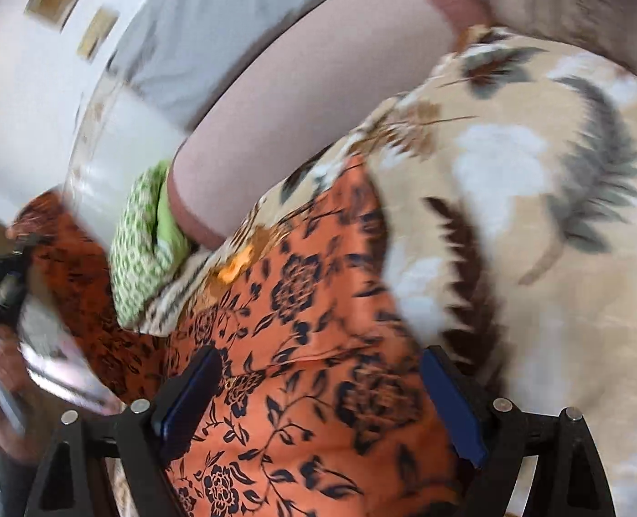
1. How far is the point at (x=345, y=305) from where the picture was taken? (Unit: cm)
20.5
2. distance from camera to the point at (x=507, y=176)? (Unit: cm)
14.8
3. Give me the range from the camera to the point at (x=384, y=30). (Unit: cm)
32.3
4. Tell me how far into the scene the point at (x=185, y=227) sits, measured from the camera. (Unit: cm)
60.3
